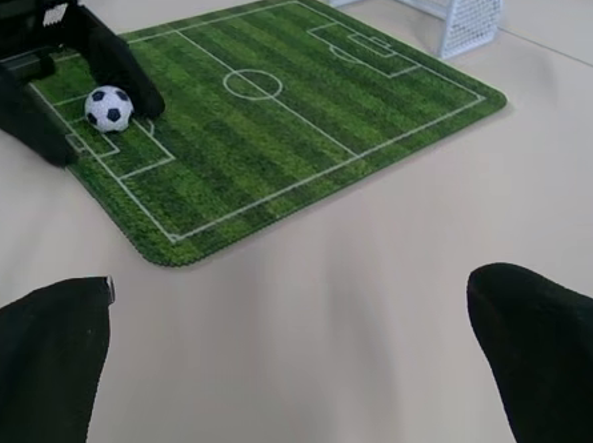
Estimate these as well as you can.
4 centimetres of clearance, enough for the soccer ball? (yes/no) Yes
